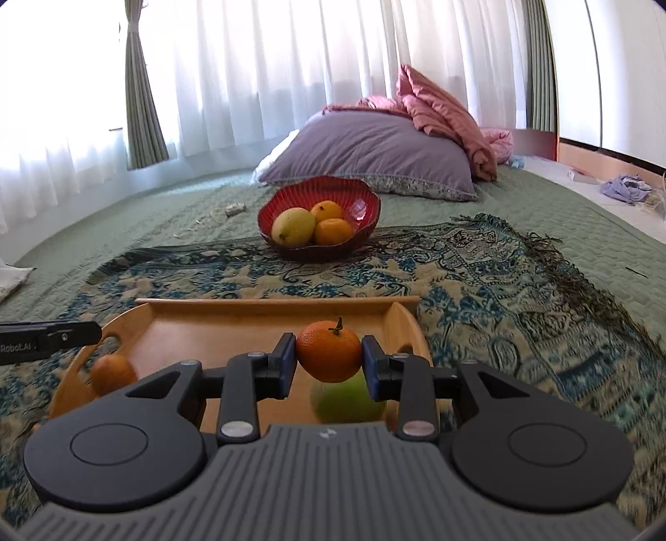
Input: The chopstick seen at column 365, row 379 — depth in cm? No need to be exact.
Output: There isn't a chopstick in this view.
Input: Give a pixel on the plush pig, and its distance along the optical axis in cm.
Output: No plush pig in view, so I can't say.
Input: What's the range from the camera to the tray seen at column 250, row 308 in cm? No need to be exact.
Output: Depth: 36 cm.
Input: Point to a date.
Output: I don't see a date.
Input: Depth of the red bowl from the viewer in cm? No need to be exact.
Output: 56 cm from the camera.
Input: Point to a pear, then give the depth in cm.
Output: column 294, row 227, 50 cm
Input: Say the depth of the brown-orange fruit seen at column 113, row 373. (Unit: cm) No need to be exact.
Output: Around 22 cm.
